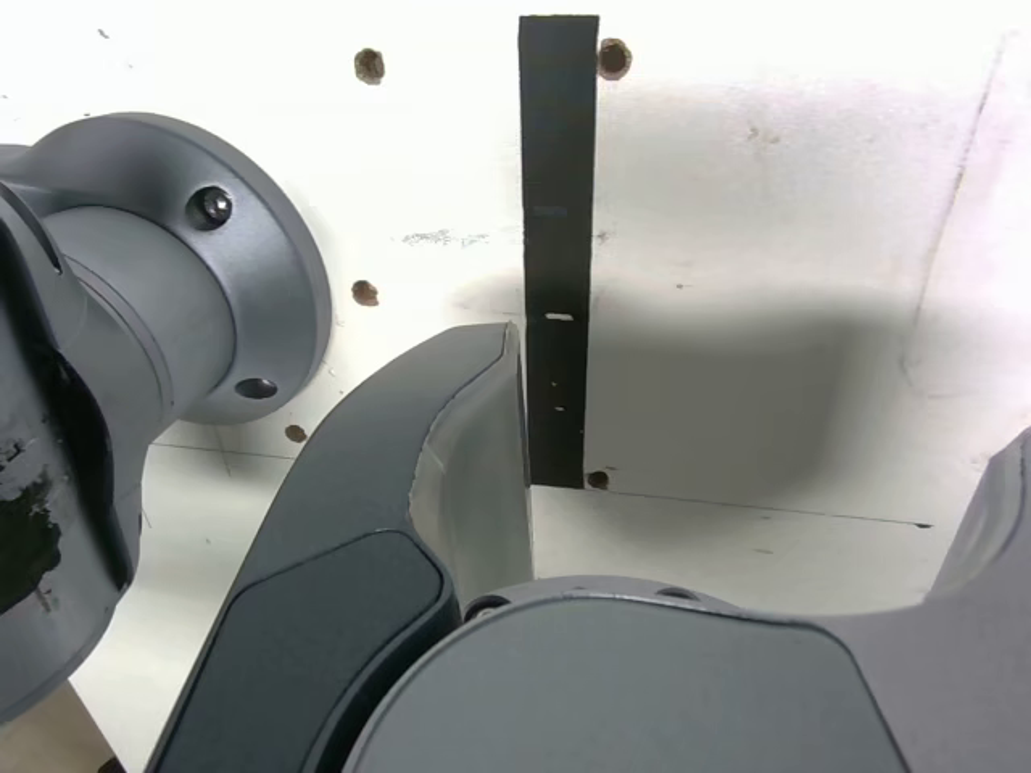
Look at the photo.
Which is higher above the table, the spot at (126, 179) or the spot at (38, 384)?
The spot at (38, 384)

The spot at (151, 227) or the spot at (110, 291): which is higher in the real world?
The spot at (110, 291)

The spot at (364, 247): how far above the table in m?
0.000 m

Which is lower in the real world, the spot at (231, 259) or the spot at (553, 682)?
The spot at (231, 259)

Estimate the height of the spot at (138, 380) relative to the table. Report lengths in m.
0.064 m

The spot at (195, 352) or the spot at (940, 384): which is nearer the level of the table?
The spot at (940, 384)

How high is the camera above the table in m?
0.178 m

